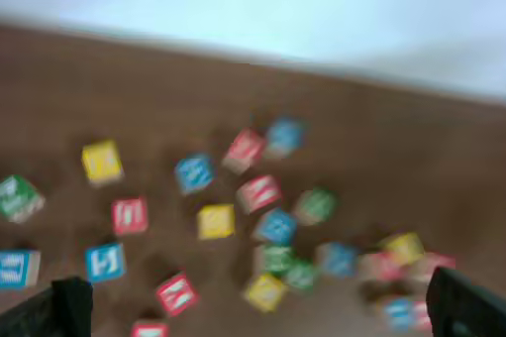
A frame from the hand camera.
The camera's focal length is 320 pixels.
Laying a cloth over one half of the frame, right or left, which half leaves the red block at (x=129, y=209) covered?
left
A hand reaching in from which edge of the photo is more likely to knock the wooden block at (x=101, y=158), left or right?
left
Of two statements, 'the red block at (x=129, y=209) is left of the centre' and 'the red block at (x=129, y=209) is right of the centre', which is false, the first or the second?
the second
